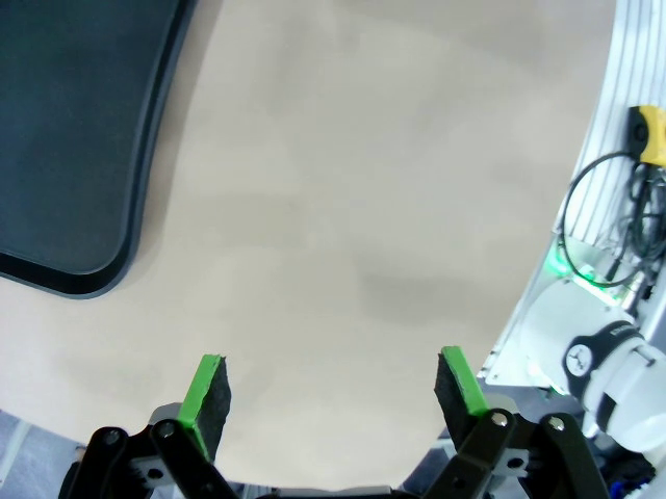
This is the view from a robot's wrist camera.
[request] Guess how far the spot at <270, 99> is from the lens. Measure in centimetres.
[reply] I'd say 21.4cm.
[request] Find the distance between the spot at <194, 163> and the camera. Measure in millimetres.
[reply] I'd say 221mm.
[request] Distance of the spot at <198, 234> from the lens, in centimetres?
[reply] Its depth is about 23.8cm.
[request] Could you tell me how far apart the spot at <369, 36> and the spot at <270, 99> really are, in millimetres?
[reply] I'd say 74mm.
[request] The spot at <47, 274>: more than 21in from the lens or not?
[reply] no
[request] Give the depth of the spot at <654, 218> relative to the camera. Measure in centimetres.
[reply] Around 46.5cm.
